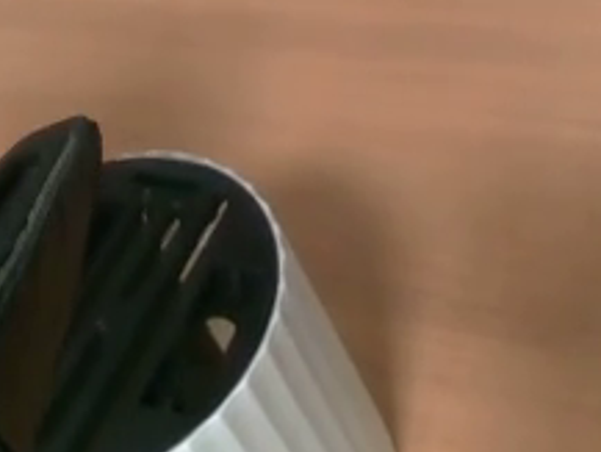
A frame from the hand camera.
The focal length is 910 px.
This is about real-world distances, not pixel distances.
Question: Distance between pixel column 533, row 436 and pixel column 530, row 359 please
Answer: 4.5 cm

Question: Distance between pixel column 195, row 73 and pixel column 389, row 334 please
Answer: 31.5 cm

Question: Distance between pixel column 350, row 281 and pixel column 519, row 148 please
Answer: 14.6 cm

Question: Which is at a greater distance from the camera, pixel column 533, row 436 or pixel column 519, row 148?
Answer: Pixel column 519, row 148

